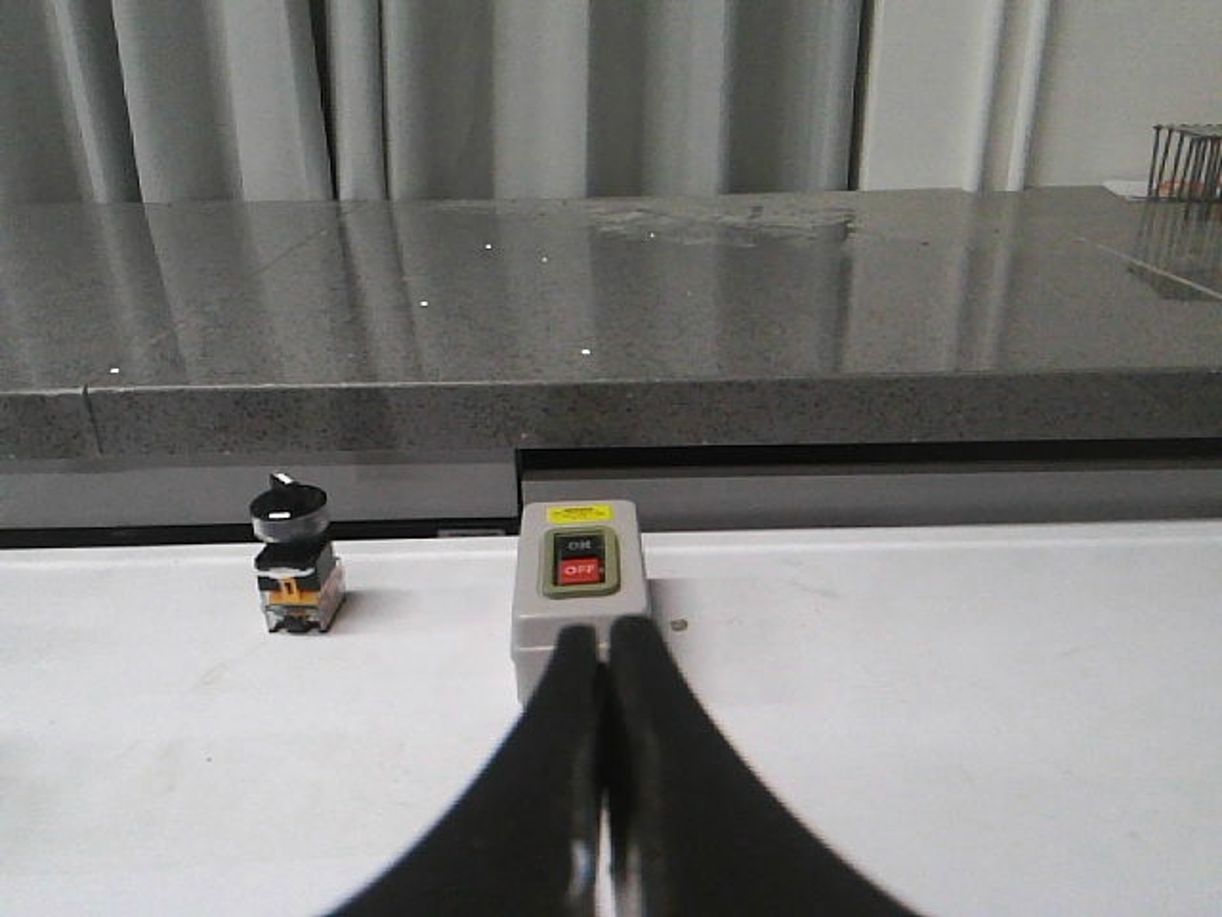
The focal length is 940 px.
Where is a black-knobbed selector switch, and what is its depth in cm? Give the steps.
Pixel: (293, 554)
Edges: (288, 476), (306, 632)
Size in the image = sqrt((306 - 288)**2 + (632 - 476)**2) = 157 px
Physical size ~ 7.7 cm
Distance from the camera = focal length * physical size / size in the image = 940 * 7.7 / 157 = 46.1 cm
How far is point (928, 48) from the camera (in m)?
1.014
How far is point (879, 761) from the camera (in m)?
0.368
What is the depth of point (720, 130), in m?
1.046
